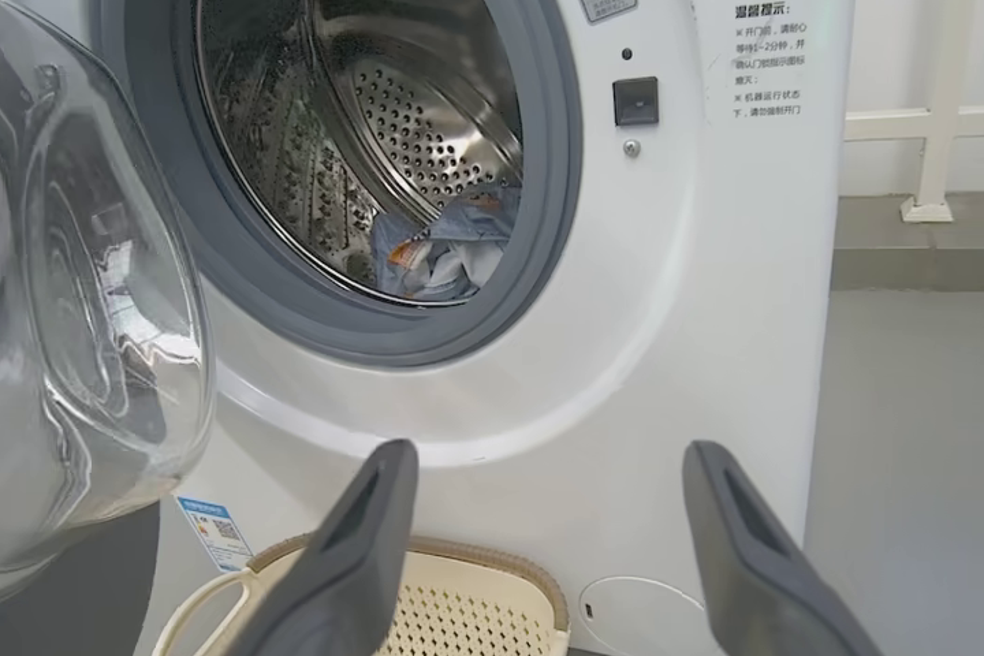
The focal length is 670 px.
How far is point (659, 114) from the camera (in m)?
0.318
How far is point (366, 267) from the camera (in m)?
0.637
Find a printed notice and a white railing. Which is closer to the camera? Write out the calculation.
Printed notice: at (768, 60), depth ≈ 27.7 cm
White railing: at (945, 122), depth ≈ 86.2 cm
Compare the depths: 27.7 < 86.2
Closer to the camera: printed notice
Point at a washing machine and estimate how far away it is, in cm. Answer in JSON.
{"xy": [477, 67], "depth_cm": 64.8}
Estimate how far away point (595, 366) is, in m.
0.406
